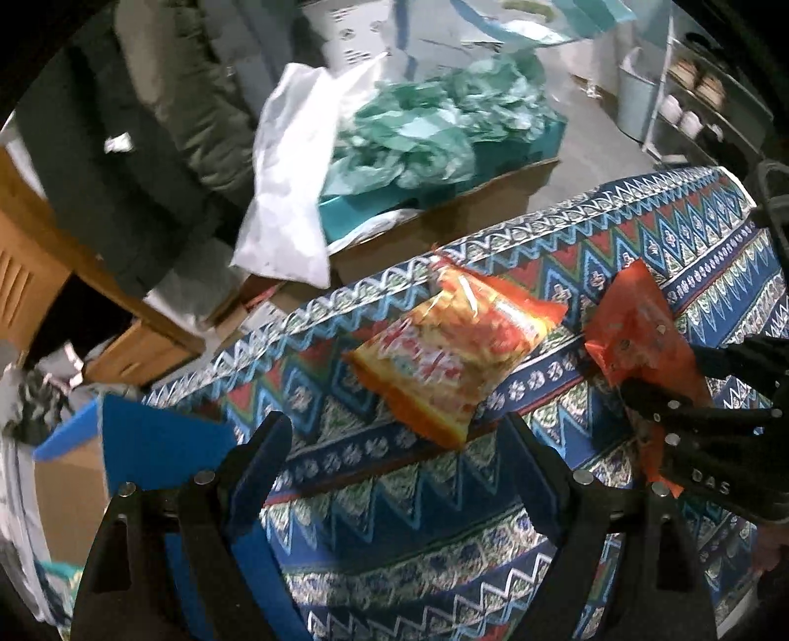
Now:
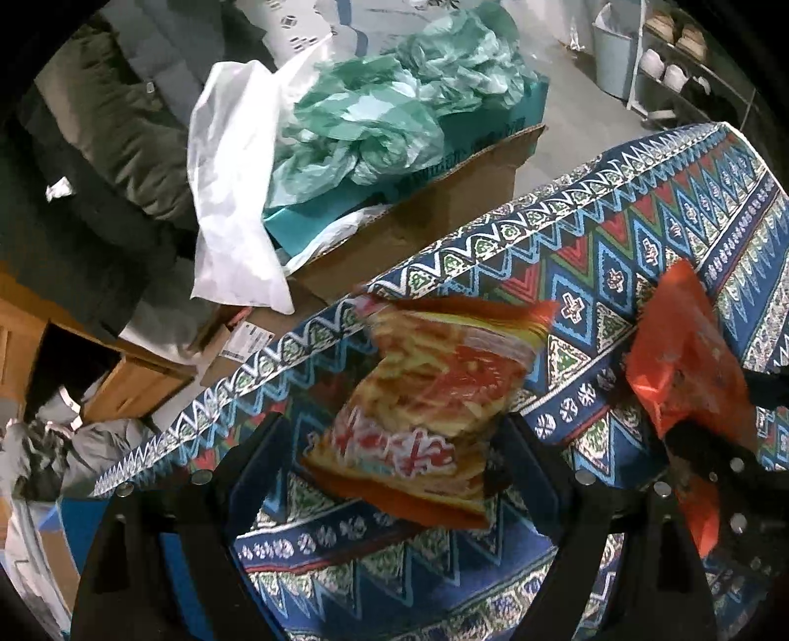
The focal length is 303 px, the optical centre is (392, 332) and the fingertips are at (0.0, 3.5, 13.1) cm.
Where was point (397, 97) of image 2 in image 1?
[441, 122]
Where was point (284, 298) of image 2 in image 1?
[323, 273]
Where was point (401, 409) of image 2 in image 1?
[438, 332]
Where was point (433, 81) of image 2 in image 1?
[471, 112]
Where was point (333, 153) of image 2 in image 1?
[383, 159]
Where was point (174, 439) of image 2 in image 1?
[210, 374]
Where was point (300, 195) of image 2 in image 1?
[355, 187]
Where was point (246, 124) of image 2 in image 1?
[310, 121]
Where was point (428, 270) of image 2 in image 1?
[456, 254]
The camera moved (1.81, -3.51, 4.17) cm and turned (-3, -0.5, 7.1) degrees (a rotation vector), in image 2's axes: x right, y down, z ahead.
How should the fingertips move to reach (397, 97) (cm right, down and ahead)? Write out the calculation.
Match in image 1: (441, 122)
Lens distortion: too large to triangulate
Depth ≈ 15.7 cm
Right of the camera ≈ 0.3 cm
Down from the camera ≈ -15.6 cm
Offset = (right, down, depth) − fingertips = (0.3, -15.6, 15.7) − (0.0, 3.5, 13.1) = (0.3, -19.1, 2.6) cm
If I closed now, would that point be between the fingertips? no
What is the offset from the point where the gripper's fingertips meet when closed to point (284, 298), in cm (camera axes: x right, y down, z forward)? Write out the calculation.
Match in image 1: (323, 273)
Lens distortion: too large to triangulate
Depth ≈ 24.8 cm
Right of the camera ≈ -9.3 cm
Down from the camera ≈ -3.0 cm
Offset = (right, down, depth) − fingertips = (-9.3, -3.0, 24.8) − (0.0, 3.5, 13.1) = (-9.3, -6.5, 11.7) cm
If I closed now, would that point be between the fingertips? no
